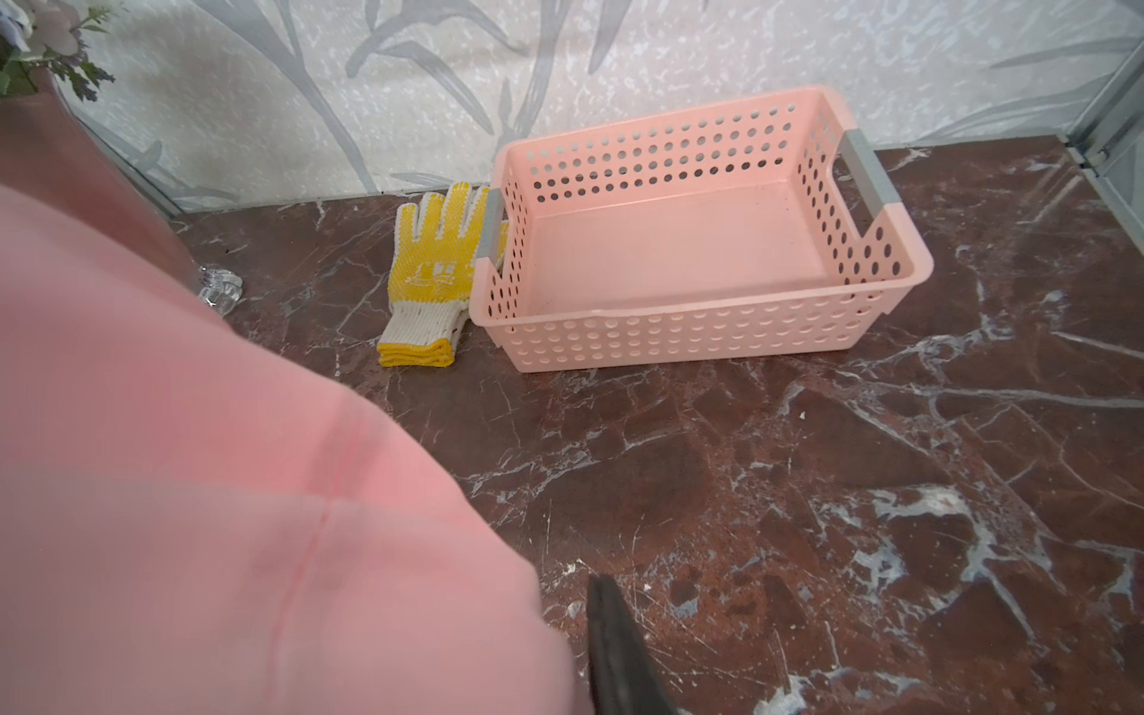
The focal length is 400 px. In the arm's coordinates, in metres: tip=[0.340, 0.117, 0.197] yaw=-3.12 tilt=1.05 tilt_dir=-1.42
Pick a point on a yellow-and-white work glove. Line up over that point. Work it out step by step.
Yellow-and-white work glove: at (438, 227)
Where the gripper would land: (628, 619)
Offset right in the image ≈ -0.184 m
Offset up in the image ≈ 0.360 m
Image right, in the arm's axes = (cos(yaw), sin(yaw)) = (cos(-3.12), sin(-3.12)) = (-1.000, -0.022)
Image up, in the arm's axes = (-sin(yaw), cos(yaw)) = (0.022, -1.000)
Move = offset right × image right + offset up × image up = -0.184 × (-1.000, -0.022) + 0.360 × (0.022, -1.000) = (0.192, -0.356) m
Goal = tip + move = (0.340, 0.117) + (0.192, -0.356) = (0.532, -0.239) m
Distance to move = √(0.192² + (-0.356)²) = 0.404 m
Already lined up (within 0.02 m)? 0.404 ≥ 0.02, so no
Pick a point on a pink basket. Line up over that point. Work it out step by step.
Pink basket: at (689, 246)
Where the gripper would land: (628, 619)
Offset right in the image ≈ 0.082 m
Offset up in the image ≈ 0.287 m
Image right, in the arm's axes = (cos(yaw), sin(yaw)) = (cos(-3.12), sin(-3.12)) = (-1.000, -0.022)
Image up, in the arm's axes = (-sin(yaw), cos(yaw)) = (0.022, -1.000)
Move = offset right × image right + offset up × image up = 0.082 × (-1.000, -0.022) + 0.287 × (0.022, -1.000) = (-0.076, -0.289) m
Goal = tip + move = (0.340, 0.117) + (-0.076, -0.289) = (0.264, -0.172) m
Distance to move = √((-0.076)² + (-0.289)²) = 0.299 m
Already lined up (within 0.02 m)? 0.299 ≥ 0.02, so no
